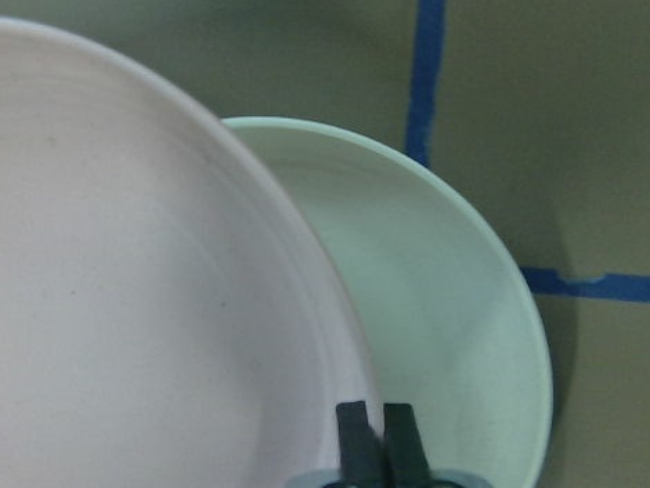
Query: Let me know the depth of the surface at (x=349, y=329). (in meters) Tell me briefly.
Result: In camera coordinates, the surface at (x=349, y=329) has a depth of 0.173 meters.
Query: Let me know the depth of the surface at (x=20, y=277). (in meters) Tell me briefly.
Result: In camera coordinates, the surface at (x=20, y=277) has a depth of 0.187 meters.
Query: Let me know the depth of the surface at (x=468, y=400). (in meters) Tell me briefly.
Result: In camera coordinates, the surface at (x=468, y=400) has a depth of 0.236 meters.
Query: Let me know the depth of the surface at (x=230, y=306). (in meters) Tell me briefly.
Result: In camera coordinates, the surface at (x=230, y=306) has a depth of 0.176 meters.
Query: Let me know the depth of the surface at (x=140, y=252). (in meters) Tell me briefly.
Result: In camera coordinates, the surface at (x=140, y=252) has a depth of 0.177 meters.
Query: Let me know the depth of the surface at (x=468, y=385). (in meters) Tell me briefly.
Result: In camera coordinates, the surface at (x=468, y=385) has a depth of 0.235 meters.
